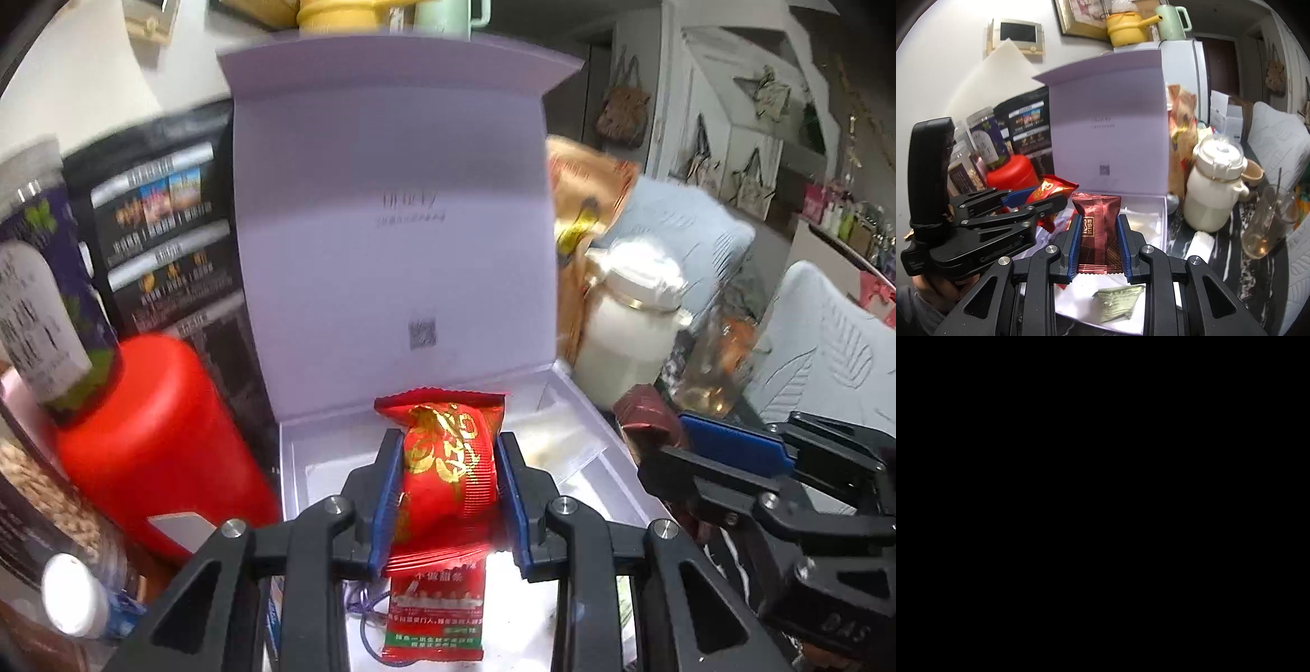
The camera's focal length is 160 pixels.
camera distance difference the small pale green sachet at 1118,302 vs the dark maroon packet at 1098,219:
44mm
the small pale green sachet at 1118,302 ↔ the dark maroon packet at 1098,219 distance:
143mm
depth to pixel 1160,72:
207mm
distance camera to pixel 978,148:
227mm
distance camera to pixel 1165,230:
205mm
pixel 1027,233 / the cream ceramic jar at 1214,191 distance:
230mm
